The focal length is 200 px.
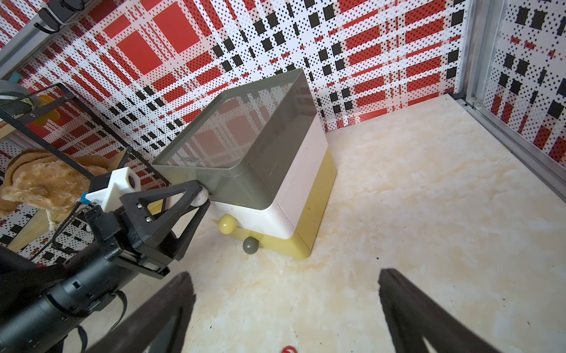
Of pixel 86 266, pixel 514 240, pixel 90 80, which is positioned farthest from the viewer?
pixel 90 80

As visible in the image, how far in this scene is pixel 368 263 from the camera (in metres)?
0.303

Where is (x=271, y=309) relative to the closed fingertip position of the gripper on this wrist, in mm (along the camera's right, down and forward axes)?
(-21, 151, 221)

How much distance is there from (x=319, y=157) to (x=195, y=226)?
0.231 metres

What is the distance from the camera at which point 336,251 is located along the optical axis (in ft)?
1.100

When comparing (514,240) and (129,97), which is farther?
(129,97)

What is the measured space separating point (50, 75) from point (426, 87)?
0.943 m

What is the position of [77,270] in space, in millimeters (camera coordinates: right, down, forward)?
(-209, 92, 200)

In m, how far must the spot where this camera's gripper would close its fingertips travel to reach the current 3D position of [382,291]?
0.049

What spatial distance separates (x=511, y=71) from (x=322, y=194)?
0.387 m

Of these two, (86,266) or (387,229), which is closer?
(86,266)

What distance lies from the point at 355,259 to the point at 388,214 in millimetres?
93

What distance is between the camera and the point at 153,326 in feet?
0.233

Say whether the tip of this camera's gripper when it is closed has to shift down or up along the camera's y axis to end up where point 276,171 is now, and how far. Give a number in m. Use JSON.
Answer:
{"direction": "up", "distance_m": 0.053}

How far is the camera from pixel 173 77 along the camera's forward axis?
50.1cm

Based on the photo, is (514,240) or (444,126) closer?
(514,240)

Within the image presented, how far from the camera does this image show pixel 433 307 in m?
0.073

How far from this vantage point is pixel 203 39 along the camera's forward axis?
440 mm

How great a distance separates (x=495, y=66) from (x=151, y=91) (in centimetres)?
77.4

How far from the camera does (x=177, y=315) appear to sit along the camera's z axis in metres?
0.086

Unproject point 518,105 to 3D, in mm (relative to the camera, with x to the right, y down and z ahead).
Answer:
(418, -114, 352)

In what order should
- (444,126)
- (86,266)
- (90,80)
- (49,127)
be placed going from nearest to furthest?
(86,266) → (444,126) → (90,80) → (49,127)

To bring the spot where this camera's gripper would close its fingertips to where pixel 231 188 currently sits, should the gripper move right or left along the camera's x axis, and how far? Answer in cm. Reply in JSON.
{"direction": "left", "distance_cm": 6.6}

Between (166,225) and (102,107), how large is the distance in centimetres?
56.8

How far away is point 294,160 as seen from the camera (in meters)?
0.301

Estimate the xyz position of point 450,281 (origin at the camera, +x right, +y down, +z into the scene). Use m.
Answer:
(0.212, 0.128, 0.252)

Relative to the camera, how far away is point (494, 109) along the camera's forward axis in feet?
1.335
